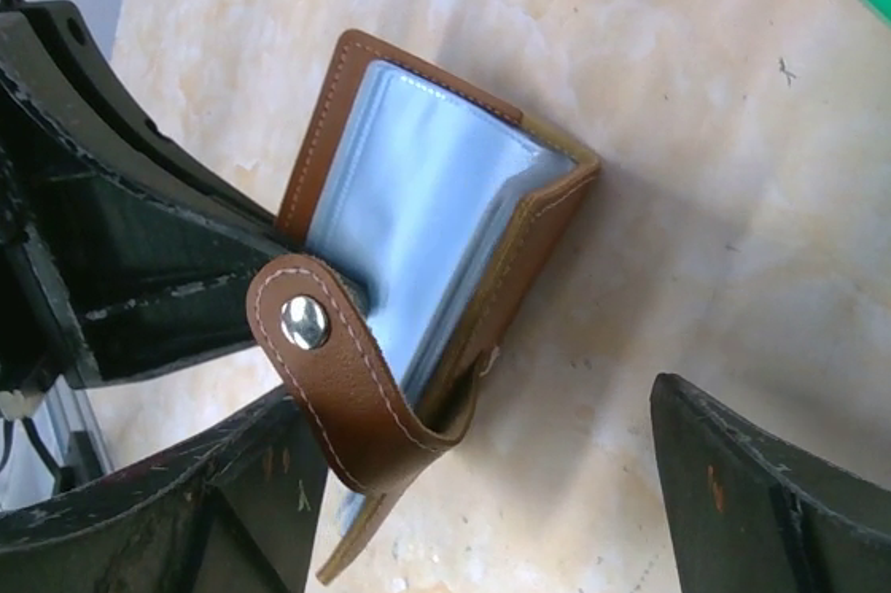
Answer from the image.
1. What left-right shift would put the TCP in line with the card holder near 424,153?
1.9 centimetres left
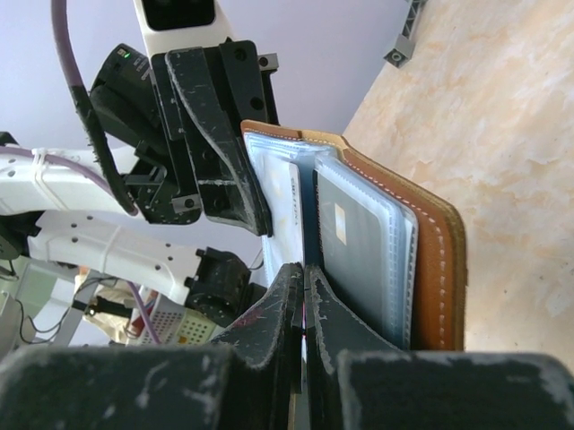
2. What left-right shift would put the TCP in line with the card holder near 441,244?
3.0 centimetres right
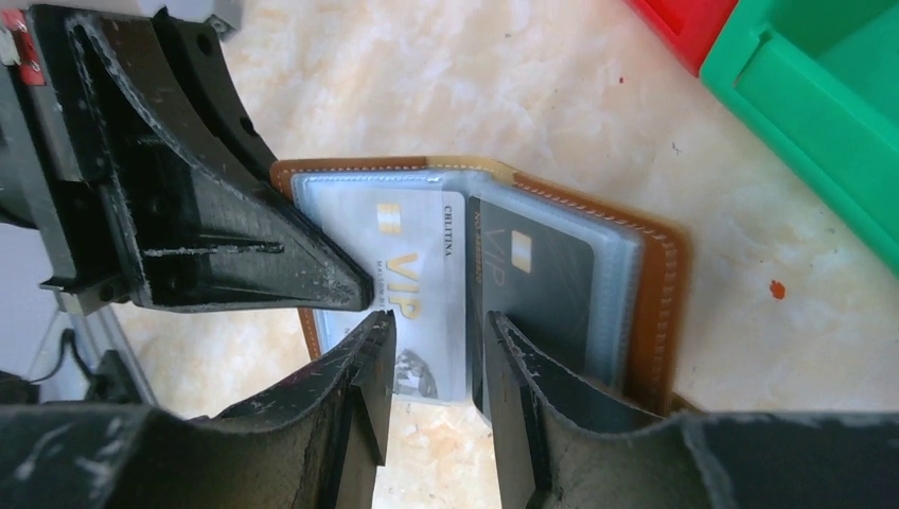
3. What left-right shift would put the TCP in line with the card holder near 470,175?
1.1 centimetres right
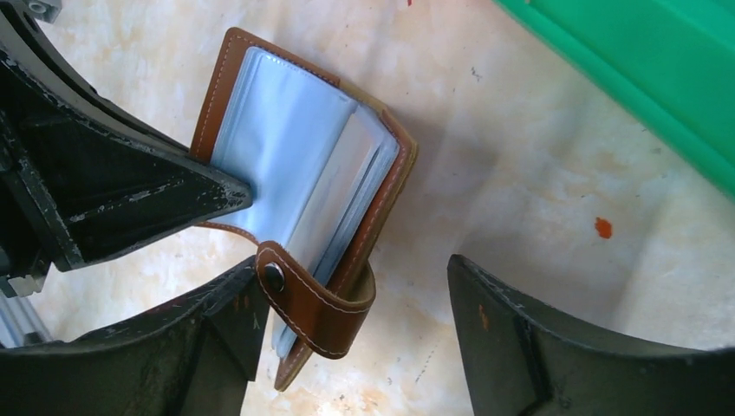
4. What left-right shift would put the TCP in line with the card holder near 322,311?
1.0 centimetres left
